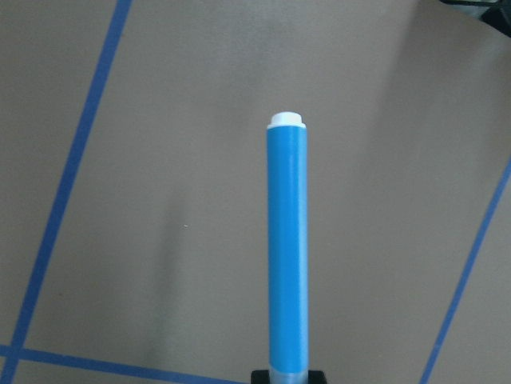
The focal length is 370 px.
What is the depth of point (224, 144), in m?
0.310
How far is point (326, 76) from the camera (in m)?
0.318
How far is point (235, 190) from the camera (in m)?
0.318
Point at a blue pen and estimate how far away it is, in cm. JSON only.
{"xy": [286, 135], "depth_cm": 12.6}
